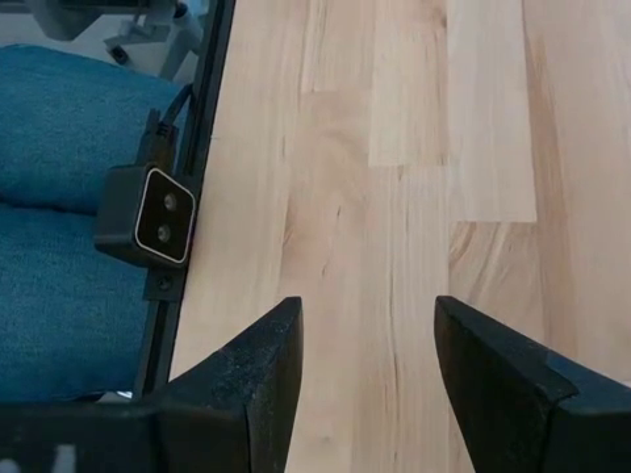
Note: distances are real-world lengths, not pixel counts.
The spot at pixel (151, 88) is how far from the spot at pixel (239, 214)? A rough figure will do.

0.27 metres

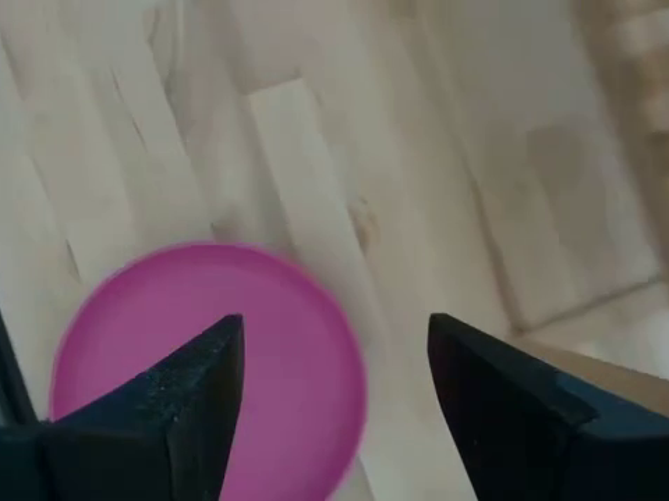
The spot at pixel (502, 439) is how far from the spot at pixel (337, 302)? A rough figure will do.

0.23 metres

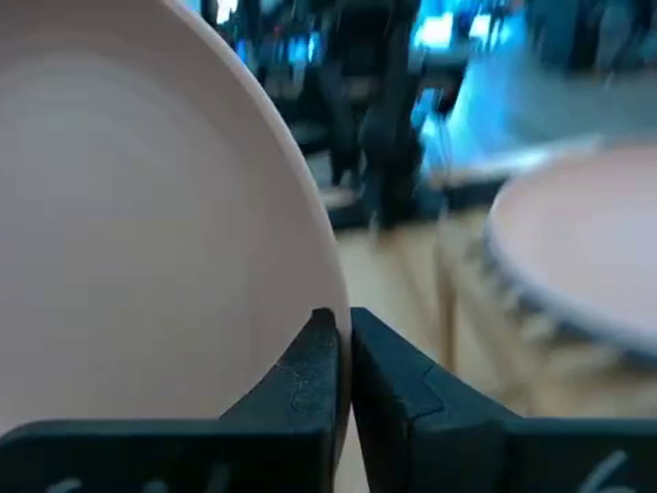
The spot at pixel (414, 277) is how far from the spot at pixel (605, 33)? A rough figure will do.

3.88 metres

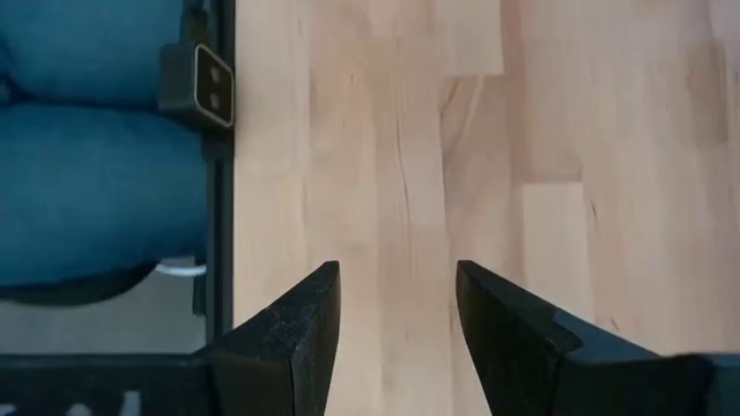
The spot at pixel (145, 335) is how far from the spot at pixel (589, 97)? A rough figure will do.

1.15 metres

